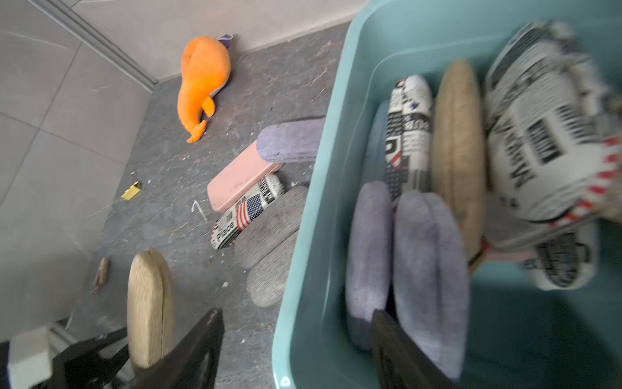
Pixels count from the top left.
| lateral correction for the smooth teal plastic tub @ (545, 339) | right |
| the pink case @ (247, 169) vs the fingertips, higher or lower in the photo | higher |
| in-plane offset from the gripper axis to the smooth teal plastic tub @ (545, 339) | 0.23 m to the right, 0.12 m down |
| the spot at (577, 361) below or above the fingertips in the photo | below |
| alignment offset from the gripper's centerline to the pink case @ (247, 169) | 0.10 m to the left, 0.05 m down |
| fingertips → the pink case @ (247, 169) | 0.34 m |
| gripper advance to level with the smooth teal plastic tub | 0.07 m |
